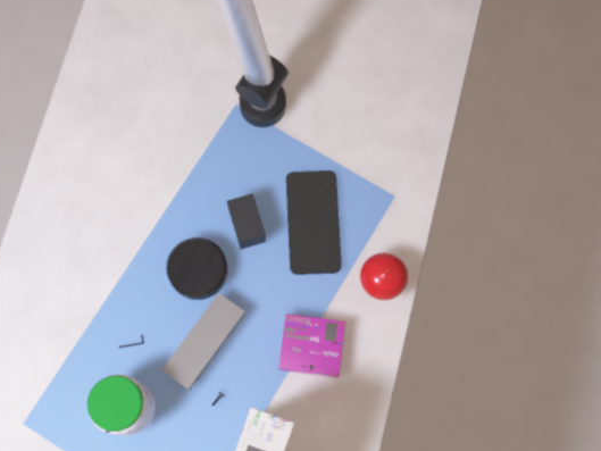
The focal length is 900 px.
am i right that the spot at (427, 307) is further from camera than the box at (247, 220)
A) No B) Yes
B
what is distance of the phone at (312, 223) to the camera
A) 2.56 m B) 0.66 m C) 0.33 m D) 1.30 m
D
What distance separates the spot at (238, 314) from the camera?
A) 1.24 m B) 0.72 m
A
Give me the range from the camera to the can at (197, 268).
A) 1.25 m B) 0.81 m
A
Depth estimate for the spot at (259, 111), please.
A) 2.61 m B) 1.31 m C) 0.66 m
B
